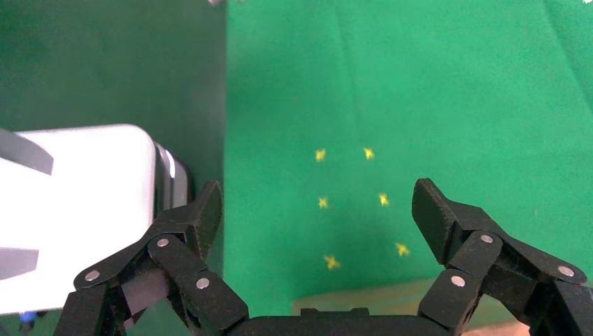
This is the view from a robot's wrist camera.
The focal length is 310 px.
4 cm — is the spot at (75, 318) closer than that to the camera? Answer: no
